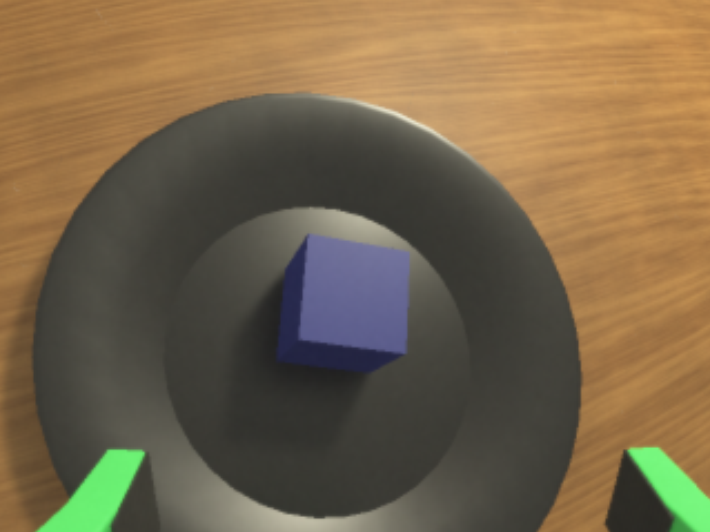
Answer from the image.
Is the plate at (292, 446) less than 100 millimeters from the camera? nope
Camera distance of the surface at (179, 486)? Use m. 0.209 meters
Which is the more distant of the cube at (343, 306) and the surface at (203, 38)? the surface at (203, 38)
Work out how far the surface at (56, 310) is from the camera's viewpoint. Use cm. 20.6 centimeters
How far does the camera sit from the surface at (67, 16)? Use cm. 26.5 centimeters
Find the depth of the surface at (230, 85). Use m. 0.278 meters
